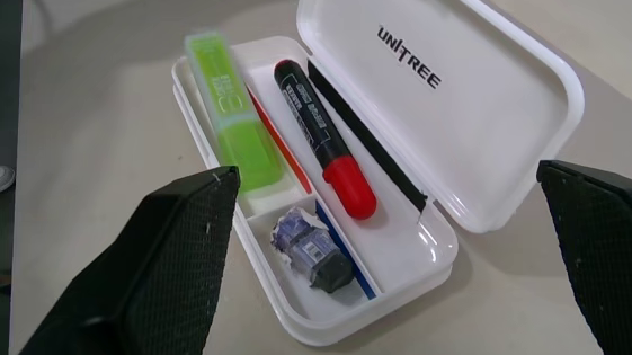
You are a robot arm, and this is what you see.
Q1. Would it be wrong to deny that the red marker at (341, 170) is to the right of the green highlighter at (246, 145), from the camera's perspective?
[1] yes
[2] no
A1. [1] yes

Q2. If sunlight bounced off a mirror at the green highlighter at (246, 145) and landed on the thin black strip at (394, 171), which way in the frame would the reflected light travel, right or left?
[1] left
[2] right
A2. [2] right

